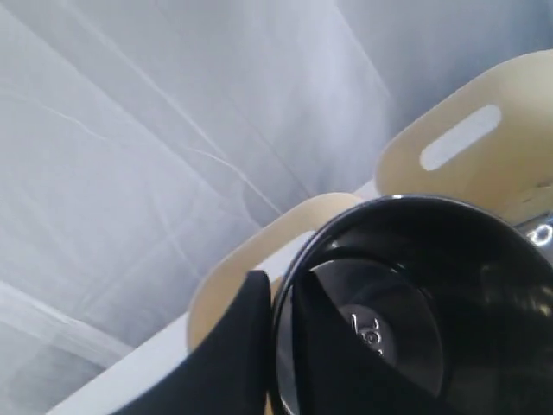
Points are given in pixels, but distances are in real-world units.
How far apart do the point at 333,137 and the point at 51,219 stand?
0.370 metres

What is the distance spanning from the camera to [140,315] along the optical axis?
2.132 ft

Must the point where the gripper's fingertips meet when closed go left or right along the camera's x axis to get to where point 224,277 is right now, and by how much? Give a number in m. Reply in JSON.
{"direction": "left", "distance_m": 0.048}

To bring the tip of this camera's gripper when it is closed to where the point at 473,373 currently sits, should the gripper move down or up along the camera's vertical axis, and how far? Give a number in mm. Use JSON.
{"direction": "down", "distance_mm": 29}

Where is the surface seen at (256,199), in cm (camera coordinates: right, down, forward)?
(-2.8, 1.6, 59.6)

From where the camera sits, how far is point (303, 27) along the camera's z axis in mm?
480

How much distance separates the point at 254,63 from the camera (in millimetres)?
488

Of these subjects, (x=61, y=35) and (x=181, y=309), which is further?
(x=181, y=309)

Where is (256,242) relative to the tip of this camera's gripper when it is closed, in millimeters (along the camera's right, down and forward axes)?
(-19, 16, 255)

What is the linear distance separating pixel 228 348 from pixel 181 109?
44.3 centimetres

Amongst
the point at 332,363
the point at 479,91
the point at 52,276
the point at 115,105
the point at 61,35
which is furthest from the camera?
the point at 52,276

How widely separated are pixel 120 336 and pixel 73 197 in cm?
26.5

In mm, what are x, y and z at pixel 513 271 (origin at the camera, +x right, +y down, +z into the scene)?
(72, 25, 130)

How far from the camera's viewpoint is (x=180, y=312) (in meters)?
0.671

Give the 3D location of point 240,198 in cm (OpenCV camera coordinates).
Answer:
(-4.9, 1.5, 58.7)

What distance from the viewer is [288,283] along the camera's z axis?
105 mm

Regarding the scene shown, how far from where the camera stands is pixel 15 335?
603 millimetres

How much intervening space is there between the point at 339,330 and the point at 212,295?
299 mm

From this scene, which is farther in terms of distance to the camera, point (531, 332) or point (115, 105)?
point (115, 105)

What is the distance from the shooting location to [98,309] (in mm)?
621

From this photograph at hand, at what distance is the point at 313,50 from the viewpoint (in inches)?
19.64

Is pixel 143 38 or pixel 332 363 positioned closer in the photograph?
pixel 332 363

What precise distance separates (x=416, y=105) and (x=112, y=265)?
1.540 feet

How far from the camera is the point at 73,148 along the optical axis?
479 millimetres

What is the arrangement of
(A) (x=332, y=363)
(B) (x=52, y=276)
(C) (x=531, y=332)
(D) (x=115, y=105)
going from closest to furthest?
(A) (x=332, y=363)
(C) (x=531, y=332)
(D) (x=115, y=105)
(B) (x=52, y=276)

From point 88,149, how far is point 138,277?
0.214 meters

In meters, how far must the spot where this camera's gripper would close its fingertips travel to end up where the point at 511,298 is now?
0.072
